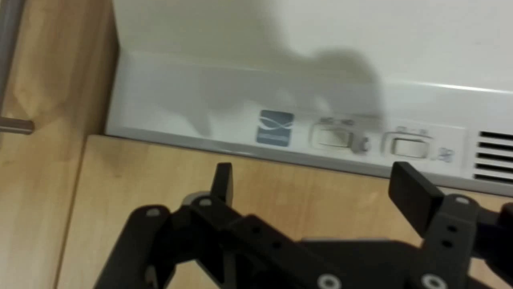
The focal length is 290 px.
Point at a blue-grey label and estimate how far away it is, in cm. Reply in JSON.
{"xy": [275, 128], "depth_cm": 19.8}
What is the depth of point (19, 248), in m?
0.204
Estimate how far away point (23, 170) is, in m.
0.208
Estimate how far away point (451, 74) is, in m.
0.174
